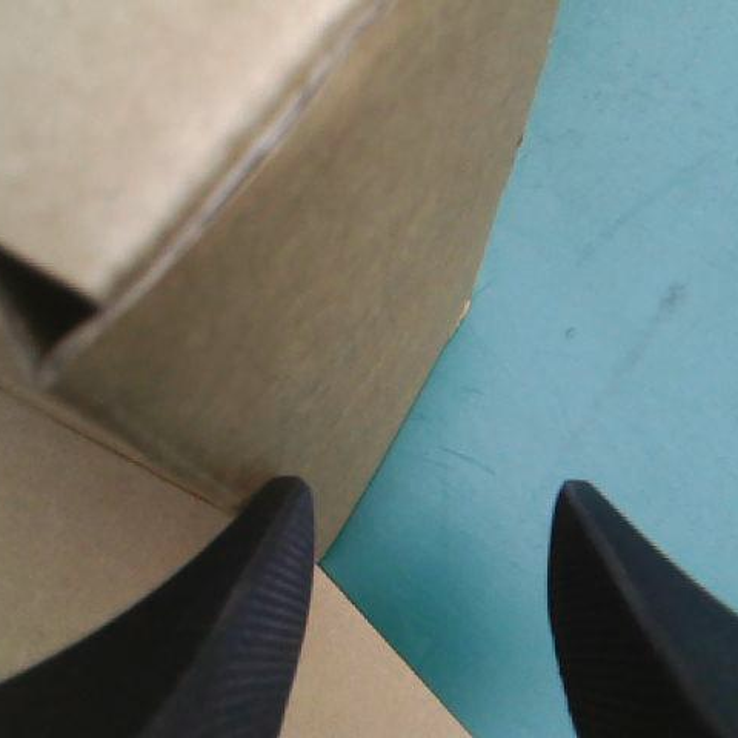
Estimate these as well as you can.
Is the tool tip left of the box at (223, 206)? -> No.
